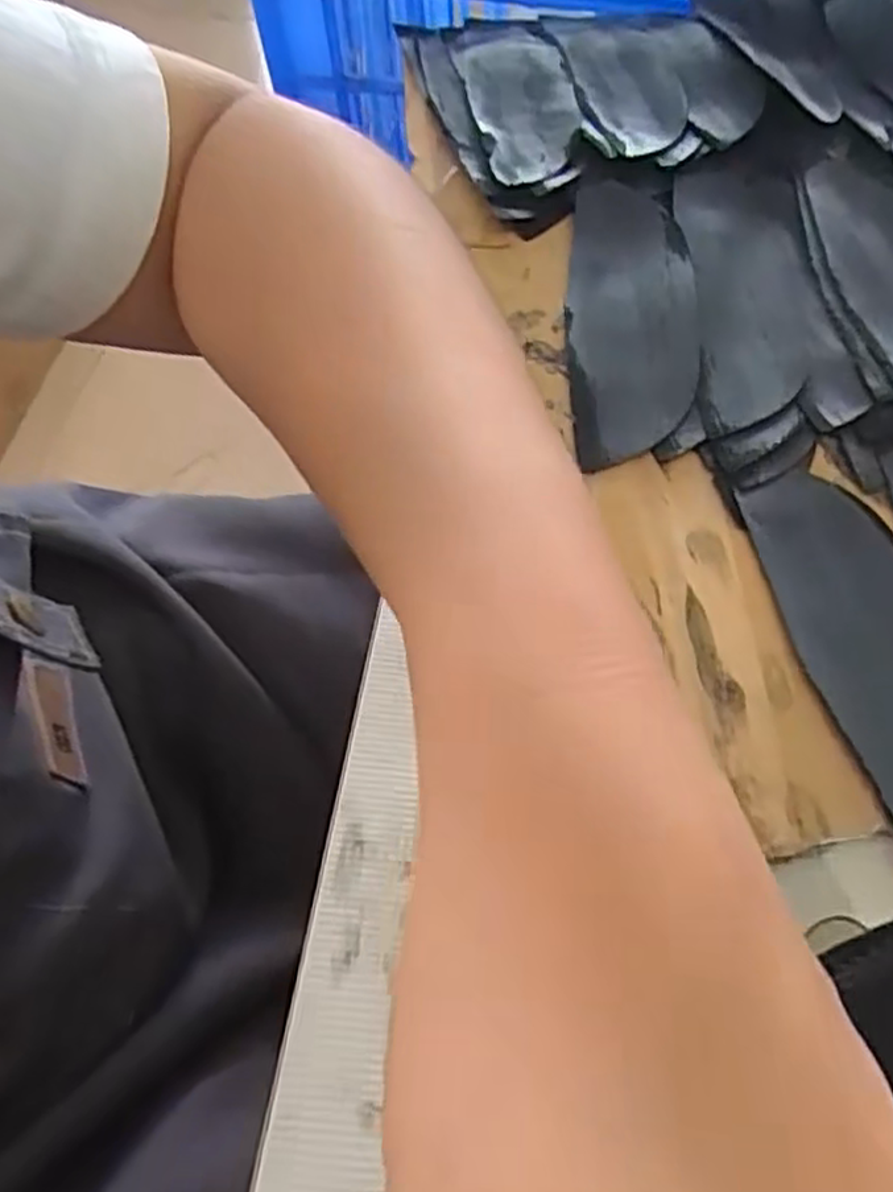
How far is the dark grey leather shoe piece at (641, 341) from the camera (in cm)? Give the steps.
Edge pixels: (611, 175), (629, 461)
Actual span ≈ 10.6 cm
Span in the image = √((629 − 611)² + (461 − 175)²) = 287 px
Focal length ≈ 850 px
Depth = focal length × actual span ÷ span in the image = 850 × 10.6 ÷ 287 = 31.4 cm
